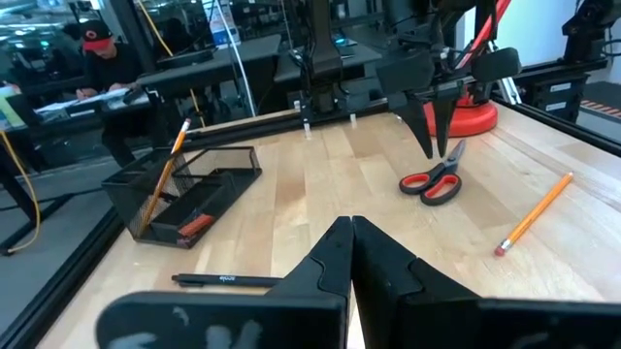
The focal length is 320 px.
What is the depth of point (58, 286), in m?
0.363
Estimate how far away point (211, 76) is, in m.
0.973
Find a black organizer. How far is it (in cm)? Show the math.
Position in the image: (204, 177)
Endpoints: (126, 226), (253, 148)
Apparent size = √((253 - 126)² + (226 - 148)²) = 149 px
True size ≈ 22.3 cm
Distance = focal length · true size / apparent size = 320 · 22.3 / 149 = 47.9 cm
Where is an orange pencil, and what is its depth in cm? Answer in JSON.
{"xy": [527, 222], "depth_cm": 33.2}
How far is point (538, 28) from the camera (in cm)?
79.1
